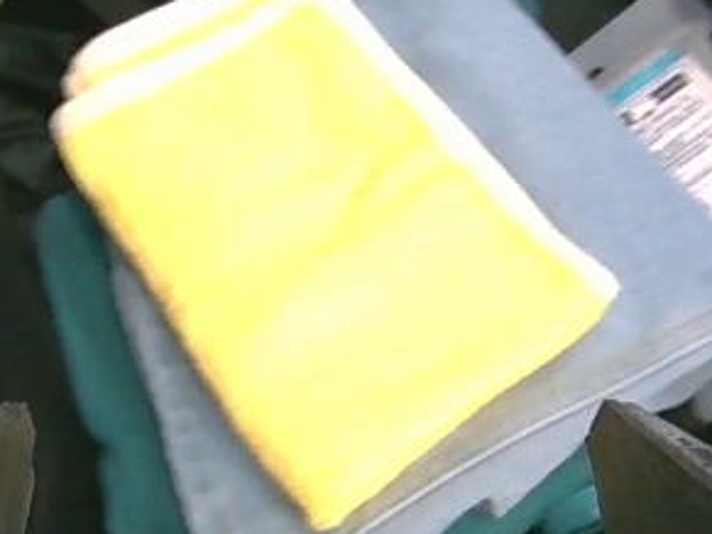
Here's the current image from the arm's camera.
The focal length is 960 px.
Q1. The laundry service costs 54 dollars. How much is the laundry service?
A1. The laundry service costs 54 dollars.

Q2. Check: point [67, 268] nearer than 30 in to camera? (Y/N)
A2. Y

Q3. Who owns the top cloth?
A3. I can't tell from the photo who owns it.

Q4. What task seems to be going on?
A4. The gripper seems to be stacking or picking up folded cloths.

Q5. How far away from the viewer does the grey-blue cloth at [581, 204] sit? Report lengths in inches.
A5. 14.1 in

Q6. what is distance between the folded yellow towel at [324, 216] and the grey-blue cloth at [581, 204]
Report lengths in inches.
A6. 3.8 in

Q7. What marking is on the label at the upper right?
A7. Lines of dark print and a blue-teal band

